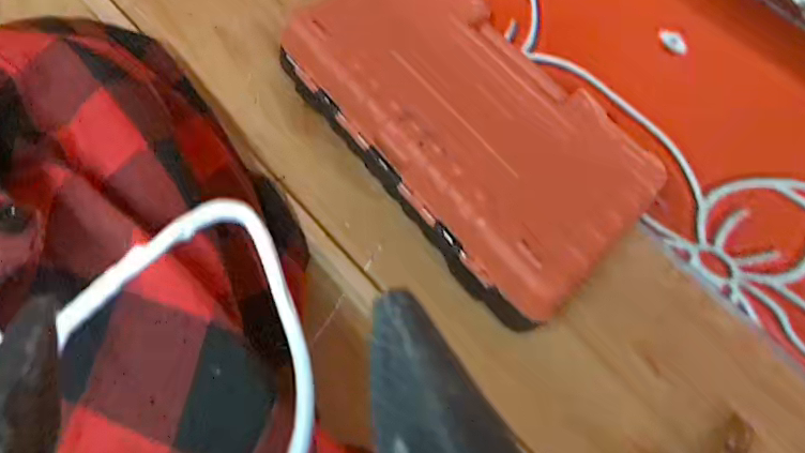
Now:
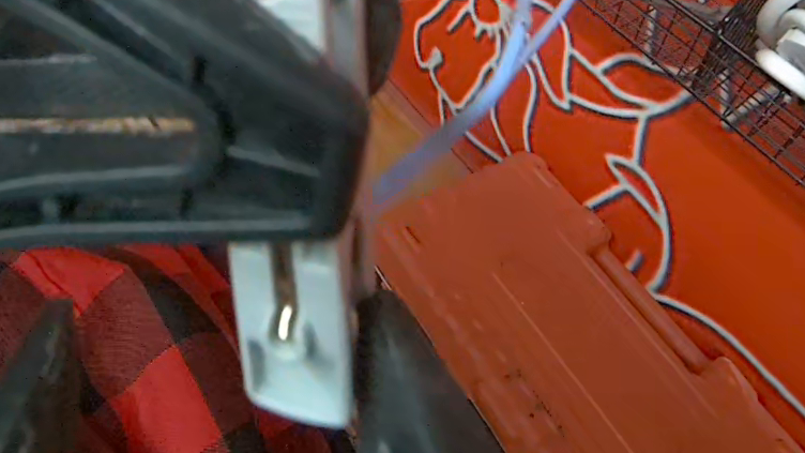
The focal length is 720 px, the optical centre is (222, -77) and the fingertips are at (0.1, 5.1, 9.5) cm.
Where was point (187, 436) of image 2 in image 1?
[119, 147]
